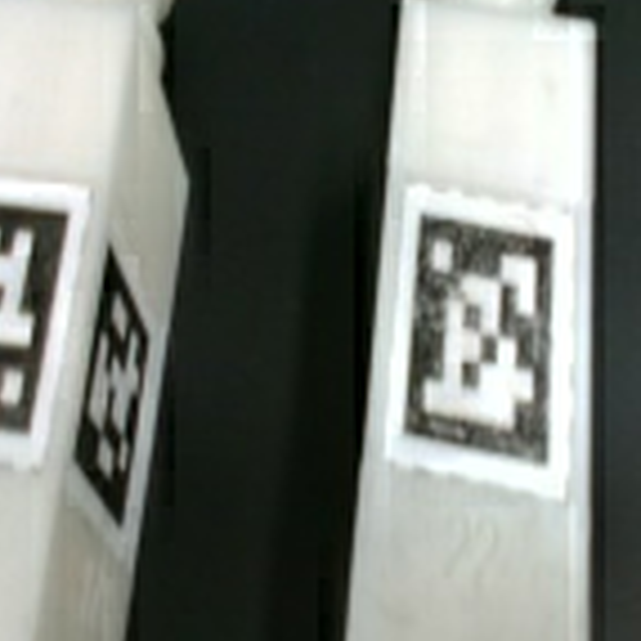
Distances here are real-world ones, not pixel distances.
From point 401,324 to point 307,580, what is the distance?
0.120ft

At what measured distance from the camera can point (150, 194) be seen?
0.122 m

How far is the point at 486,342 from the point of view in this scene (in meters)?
0.095

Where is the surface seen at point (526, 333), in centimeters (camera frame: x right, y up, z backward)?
(2.8, -0.1, -9.5)

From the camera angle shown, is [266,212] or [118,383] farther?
[266,212]

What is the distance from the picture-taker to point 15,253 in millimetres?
106

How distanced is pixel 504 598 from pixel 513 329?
0.83 inches

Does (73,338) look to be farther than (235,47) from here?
No

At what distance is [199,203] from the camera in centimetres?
14.1

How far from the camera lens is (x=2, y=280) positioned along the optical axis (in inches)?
4.13

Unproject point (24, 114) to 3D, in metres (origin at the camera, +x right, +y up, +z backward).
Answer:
(-0.044, 0.017, -0.111)

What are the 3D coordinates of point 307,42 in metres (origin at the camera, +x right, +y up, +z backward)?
(-0.003, 0.032, -0.148)

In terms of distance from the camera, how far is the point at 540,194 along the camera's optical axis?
0.100 metres

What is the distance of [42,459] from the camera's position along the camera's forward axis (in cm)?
9.8

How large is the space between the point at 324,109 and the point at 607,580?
0.241ft

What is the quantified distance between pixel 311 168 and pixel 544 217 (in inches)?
2.13

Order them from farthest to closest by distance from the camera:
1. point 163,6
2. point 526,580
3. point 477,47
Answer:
1. point 163,6
2. point 477,47
3. point 526,580

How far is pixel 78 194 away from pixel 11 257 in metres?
0.010

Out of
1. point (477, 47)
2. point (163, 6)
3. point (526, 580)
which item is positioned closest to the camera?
point (526, 580)

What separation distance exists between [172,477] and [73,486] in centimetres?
2.7

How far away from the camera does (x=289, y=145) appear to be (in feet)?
0.466

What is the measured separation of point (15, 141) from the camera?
0.362 ft
